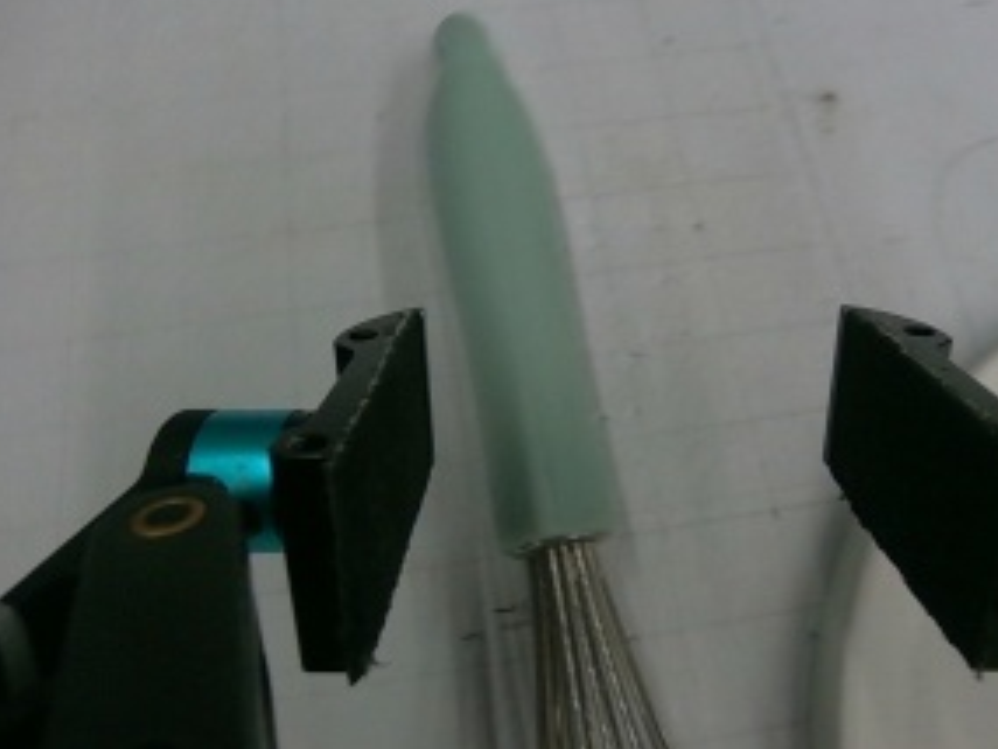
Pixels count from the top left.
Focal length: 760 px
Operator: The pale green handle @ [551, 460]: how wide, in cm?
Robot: 2.6cm
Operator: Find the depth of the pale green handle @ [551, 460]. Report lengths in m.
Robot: The depth is 0.152m.
